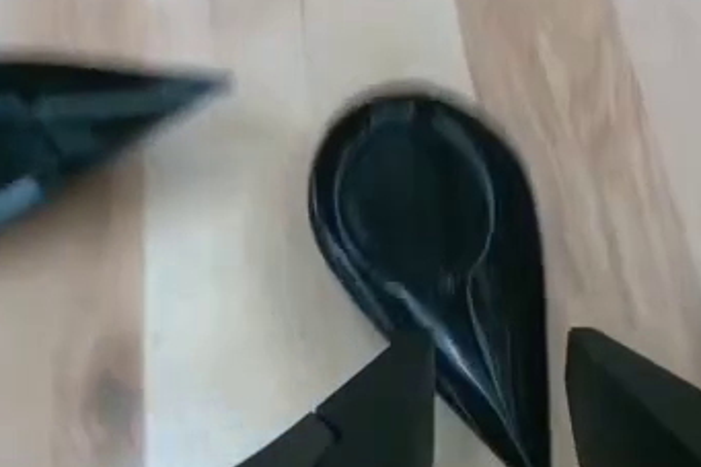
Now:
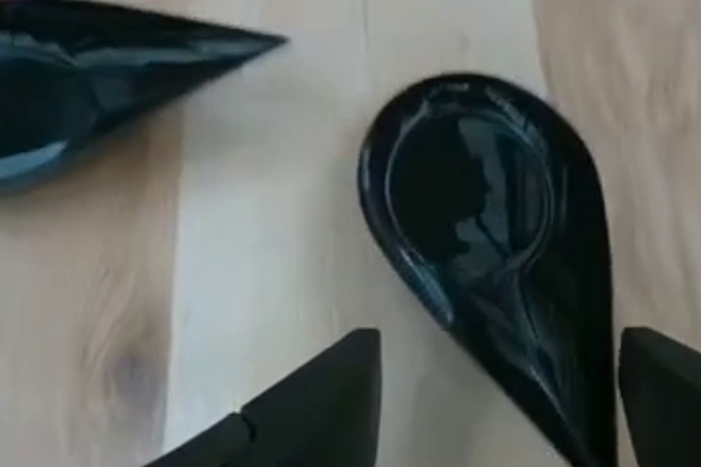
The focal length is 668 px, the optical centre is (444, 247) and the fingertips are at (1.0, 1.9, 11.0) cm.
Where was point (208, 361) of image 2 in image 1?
[180, 383]
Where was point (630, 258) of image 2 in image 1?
[563, 260]
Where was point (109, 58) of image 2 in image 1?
[66, 107]
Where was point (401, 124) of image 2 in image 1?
[344, 149]
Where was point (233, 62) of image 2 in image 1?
[183, 103]
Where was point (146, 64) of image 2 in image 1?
[101, 113]
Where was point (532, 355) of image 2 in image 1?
[473, 362]
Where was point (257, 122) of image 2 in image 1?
[212, 156]
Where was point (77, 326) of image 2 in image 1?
[53, 358]
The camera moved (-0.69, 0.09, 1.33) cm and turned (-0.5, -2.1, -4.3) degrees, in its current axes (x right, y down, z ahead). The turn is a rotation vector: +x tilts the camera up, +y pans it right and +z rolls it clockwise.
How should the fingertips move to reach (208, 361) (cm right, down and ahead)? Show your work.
Same point in image 1: (180, 383)
Lens distortion: small
Without the rotation = (180, 383) rotated by (0.5, 2.1, 4.3) degrees = (199, 356)
Shift in x = 199 − 208 = -9 px, too small to triangulate
Depth ≈ 14.0 cm
Right of the camera = (x − centre x) × depth ÷ focal length = (208 − 444) × 14.0 ÷ 668 = -4.9 cm
Down from the camera = (y − centre y) × depth ÷ focal length = (361 − 247) × 14.0 ÷ 668 = 2.4 cm
Offset = (right, down, depth) − fingertips = (-4.9, 2.4, 14.0) − (1.0, 1.9, 11.0) = (-5.9, 0.5, 3.0) cm
Between the fingers? no
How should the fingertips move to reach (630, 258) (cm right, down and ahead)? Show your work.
Same point in image 1: (563, 260)
Lens distortion: small
Without the rotation = (563, 260) rotated by (0.5, 2.1, 4.3) degrees = (587, 264)
Shift in x = 587 − 630 = -43 px
Pixels from centre = 587 − 444 = 143 px
Depth = (focal length × move right − pixels from centre × move ahead) ÷ shift = (668 × (-0.69) − 143 × 1.33) ÷ (-43) = (-460.92 − 190.19) ÷ (-43) = -651.11 ÷ (-43) = 15.1 cm
Right of the camera = (x − centre x) × depth ÷ focal length = (630 − 444) × 15.1 ÷ 668 = 4.2 cm
Down from the camera = (y − centre y) × depth ÷ focal length = (258 − 247) × 15.1 ÷ 668 = 0.2 cm
Offset = (right, down, depth) − fingertips = (4.2, 0.2, 15.1) − (1.0, 1.9, 11.0) = (3.2, -1.7, 4.1) cm
Between the fingers? no
